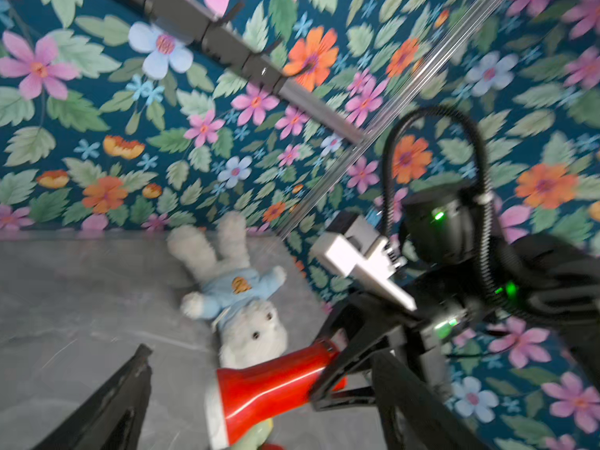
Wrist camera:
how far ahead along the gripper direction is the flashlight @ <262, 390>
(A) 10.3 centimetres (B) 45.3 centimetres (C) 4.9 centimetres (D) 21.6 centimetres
C
